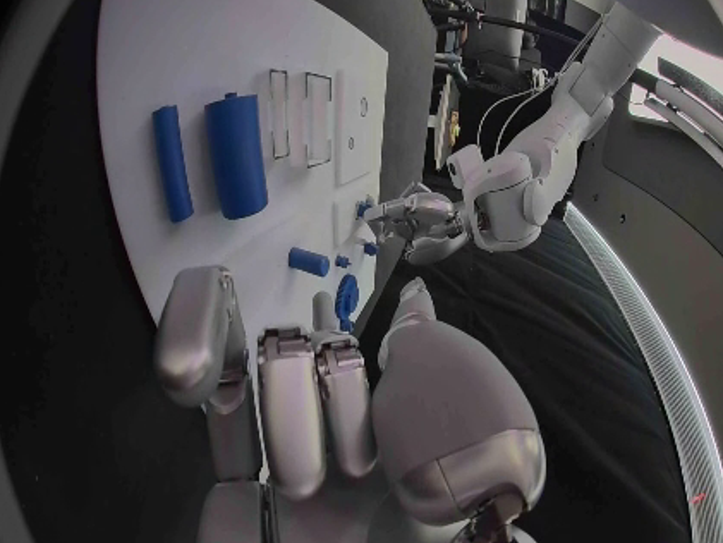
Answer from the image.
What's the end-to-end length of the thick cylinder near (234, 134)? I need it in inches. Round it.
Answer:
2 in
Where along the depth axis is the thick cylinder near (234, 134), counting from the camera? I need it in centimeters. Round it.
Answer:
10 cm
